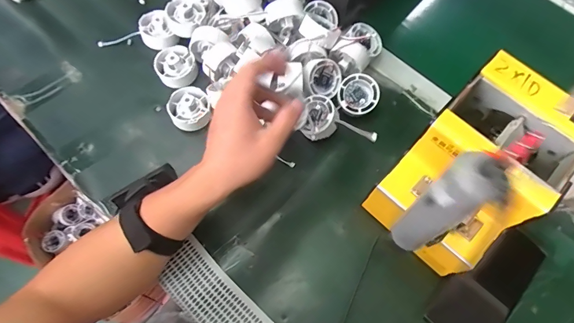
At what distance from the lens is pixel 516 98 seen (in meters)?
0.359

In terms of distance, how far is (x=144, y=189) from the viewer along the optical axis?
38.9 cm

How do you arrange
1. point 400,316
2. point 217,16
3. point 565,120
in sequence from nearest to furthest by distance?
point 565,120, point 400,316, point 217,16

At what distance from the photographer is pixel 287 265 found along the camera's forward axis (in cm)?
41.6

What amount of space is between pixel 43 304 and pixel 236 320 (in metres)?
0.190

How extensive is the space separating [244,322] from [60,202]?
804 millimetres

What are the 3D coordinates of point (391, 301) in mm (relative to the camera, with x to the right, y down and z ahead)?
(118, 158, 411)

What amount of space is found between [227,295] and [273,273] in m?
0.056

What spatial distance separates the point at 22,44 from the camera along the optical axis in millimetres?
589

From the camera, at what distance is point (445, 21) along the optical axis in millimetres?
1185

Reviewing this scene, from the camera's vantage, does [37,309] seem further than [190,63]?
No

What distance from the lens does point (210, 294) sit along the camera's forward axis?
0.405 metres

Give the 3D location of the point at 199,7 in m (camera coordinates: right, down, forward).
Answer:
(-0.124, -0.219, 0.518)

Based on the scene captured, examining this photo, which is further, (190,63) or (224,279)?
(190,63)

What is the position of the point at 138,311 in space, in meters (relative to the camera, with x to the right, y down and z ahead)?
(-0.377, 0.380, 0.925)

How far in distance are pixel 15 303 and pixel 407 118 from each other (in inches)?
19.59

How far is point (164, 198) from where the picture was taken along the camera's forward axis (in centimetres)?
36.2

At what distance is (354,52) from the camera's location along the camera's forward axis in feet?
1.623

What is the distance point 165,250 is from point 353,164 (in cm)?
25.4

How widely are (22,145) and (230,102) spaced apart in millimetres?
695

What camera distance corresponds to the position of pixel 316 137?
1.530 ft

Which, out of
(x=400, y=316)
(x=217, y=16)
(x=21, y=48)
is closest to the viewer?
(x=400, y=316)

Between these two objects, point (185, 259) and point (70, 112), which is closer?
point (185, 259)
